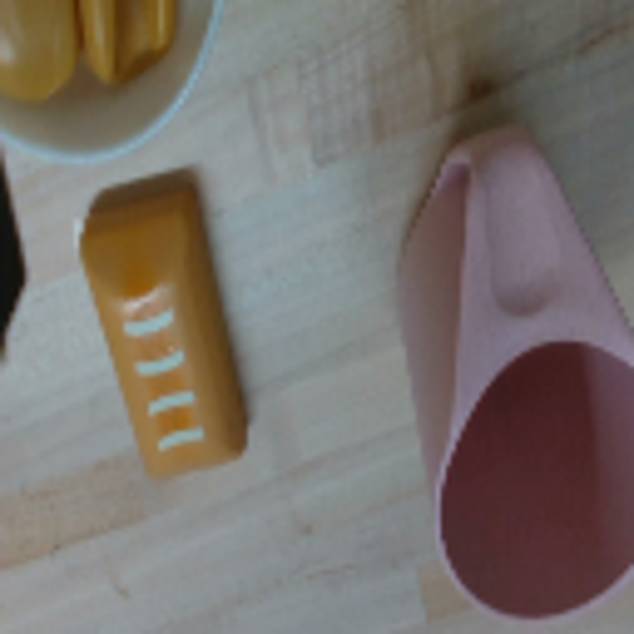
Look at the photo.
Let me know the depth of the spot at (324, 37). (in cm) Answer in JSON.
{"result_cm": 23.6}
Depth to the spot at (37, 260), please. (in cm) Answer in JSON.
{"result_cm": 25.8}
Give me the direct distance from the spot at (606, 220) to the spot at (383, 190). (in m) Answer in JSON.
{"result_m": 0.096}
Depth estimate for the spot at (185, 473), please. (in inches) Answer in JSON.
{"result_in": 10.6}
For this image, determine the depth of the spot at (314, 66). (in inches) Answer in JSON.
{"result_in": 9.4}
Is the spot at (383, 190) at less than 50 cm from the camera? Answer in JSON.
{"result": true}
